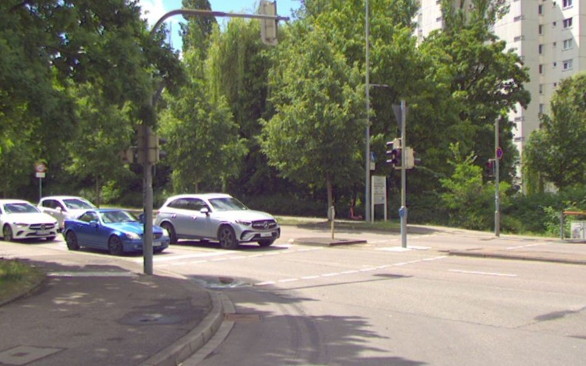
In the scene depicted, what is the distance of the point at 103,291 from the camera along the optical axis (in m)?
10.3

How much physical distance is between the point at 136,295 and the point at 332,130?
23348 millimetres

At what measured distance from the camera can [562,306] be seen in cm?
1038

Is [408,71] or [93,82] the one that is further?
[408,71]

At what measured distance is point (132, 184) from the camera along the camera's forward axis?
48.7 meters

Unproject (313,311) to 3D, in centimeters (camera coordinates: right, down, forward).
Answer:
(26, 170, 944)

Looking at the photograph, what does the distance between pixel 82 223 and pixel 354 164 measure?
1404cm

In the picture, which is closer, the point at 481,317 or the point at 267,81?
the point at 481,317

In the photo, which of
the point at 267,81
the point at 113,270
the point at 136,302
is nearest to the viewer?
the point at 136,302

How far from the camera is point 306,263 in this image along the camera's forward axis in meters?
16.6

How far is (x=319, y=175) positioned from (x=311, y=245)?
38.8ft

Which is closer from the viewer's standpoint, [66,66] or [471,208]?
[66,66]

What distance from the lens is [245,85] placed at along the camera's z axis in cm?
4172

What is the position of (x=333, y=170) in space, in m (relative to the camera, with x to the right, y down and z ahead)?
(1.74, -0.51, 31.58)

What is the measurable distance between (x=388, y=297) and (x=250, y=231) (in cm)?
998

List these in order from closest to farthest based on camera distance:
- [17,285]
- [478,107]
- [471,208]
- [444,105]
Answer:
[17,285] < [471,208] < [444,105] < [478,107]

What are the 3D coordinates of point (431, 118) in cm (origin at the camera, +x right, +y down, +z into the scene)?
(696, -313, 3621)

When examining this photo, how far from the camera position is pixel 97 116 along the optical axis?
136 feet

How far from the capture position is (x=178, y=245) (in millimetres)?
21531

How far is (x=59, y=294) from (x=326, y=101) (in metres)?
20.8

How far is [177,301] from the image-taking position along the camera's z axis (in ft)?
30.8

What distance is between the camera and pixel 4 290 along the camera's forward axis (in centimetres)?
930

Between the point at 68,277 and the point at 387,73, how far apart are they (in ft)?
88.3
